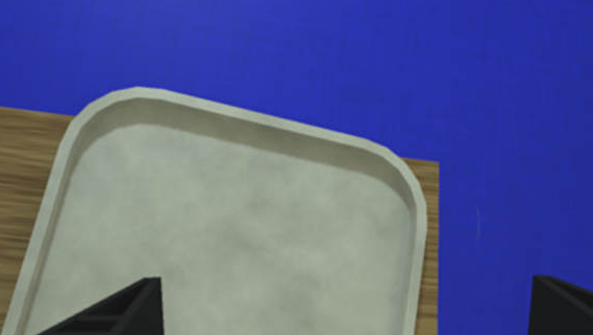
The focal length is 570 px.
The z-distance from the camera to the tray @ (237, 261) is 392 millimeters.
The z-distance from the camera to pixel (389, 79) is 457 millimeters.
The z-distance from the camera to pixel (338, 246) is 409 millimeters.
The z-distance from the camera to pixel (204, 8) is 441 millimeters.
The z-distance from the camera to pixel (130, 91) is 394 millimeters.
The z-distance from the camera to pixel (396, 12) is 474 millimeters.
